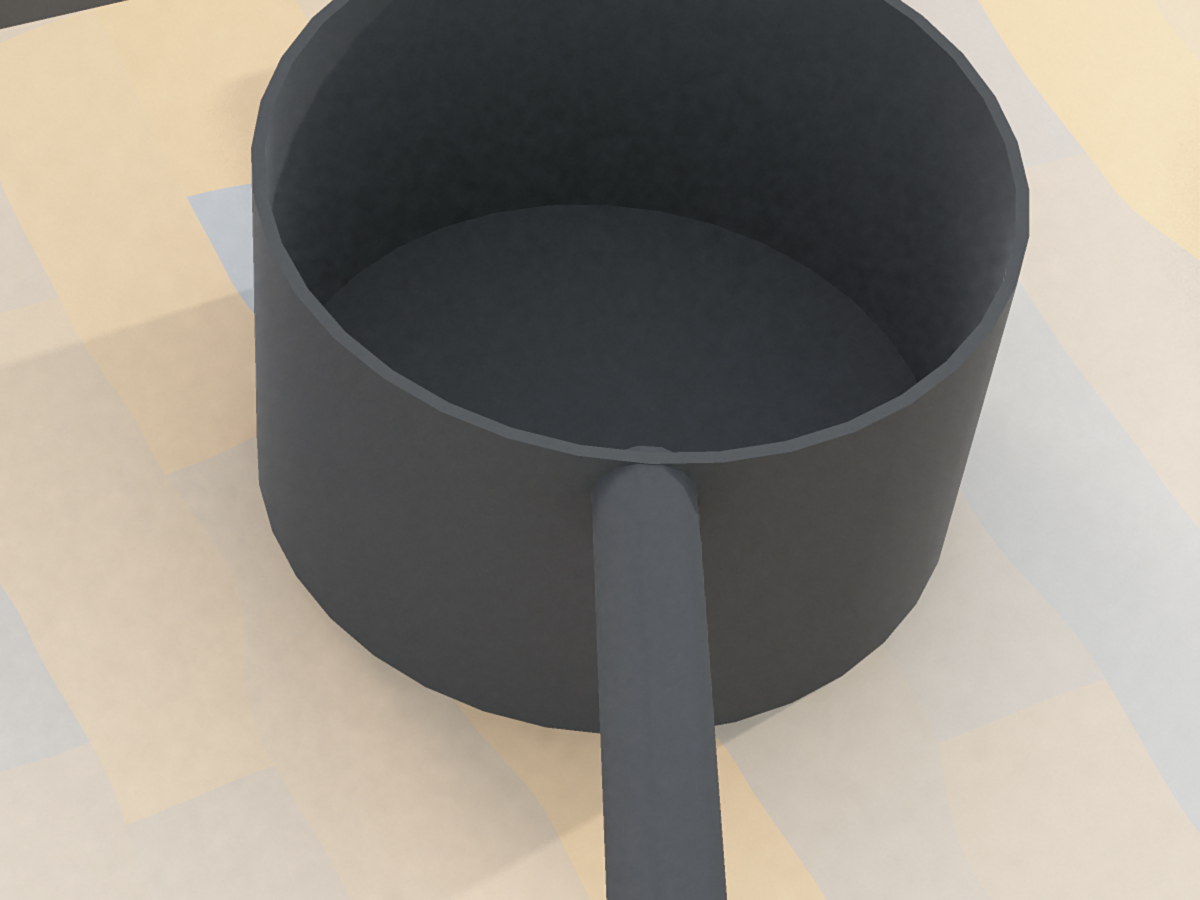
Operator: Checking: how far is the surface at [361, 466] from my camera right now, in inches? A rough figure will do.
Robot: 31 inches
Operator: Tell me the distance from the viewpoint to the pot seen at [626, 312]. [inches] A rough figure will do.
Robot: 36 inches
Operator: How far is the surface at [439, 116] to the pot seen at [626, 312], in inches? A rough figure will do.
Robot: 3 inches
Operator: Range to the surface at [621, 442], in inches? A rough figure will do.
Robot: 34 inches
